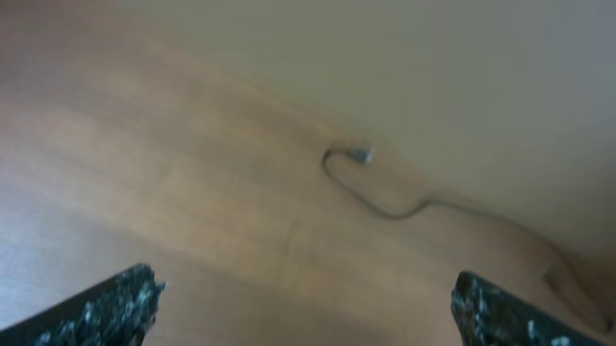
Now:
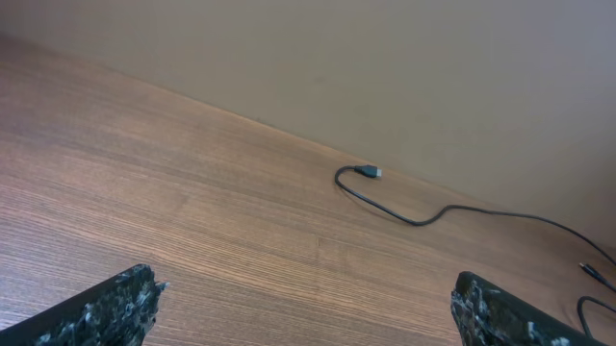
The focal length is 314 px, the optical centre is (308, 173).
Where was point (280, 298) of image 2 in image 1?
[243, 281]
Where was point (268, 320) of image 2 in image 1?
[228, 301]
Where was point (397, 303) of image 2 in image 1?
[354, 295]
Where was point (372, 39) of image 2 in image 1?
[383, 21]
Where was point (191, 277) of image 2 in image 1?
[162, 253]
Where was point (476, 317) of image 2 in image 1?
on the gripper
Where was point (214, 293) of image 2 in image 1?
[181, 271]
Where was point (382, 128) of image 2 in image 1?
[380, 113]
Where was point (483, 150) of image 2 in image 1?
[477, 149]
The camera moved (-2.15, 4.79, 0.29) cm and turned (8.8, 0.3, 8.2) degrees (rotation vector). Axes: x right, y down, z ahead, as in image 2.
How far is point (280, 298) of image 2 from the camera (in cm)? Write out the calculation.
In image 1: (243, 281)
Lens distortion: small
With the camera's turn undone = (243, 281) rotated by (-8.8, -0.3, -8.2) degrees = (257, 348)
Shift in y = 348 - 298 = 50 px
Pixels from centre = 348 - 173 = 175 px
Depth = (focal length * move down - pixels from centre * move ahead) / shift = (314 * 4.79 - 175 * 0.29) / 50 = (1504.06 - 50.75) / 50 = 1453.31 / 50 = 29.1 cm
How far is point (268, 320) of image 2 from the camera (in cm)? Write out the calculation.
In image 1: (228, 301)
Lens distortion: small
With the camera's turn undone = (228, 301) rotated by (-8.8, -0.3, -8.2) degrees = (244, 373)
Shift in y = 373 - 320 = 53 px
Pixels from centre = 373 - 173 = 200 px
Depth = (focal length * move down - pixels from centre * move ahead) / shift = (314 * 4.79 - 200 * 0.29) / 53 = (1504.06 - 58) / 53 = 1446.06 / 53 = 27.3 cm
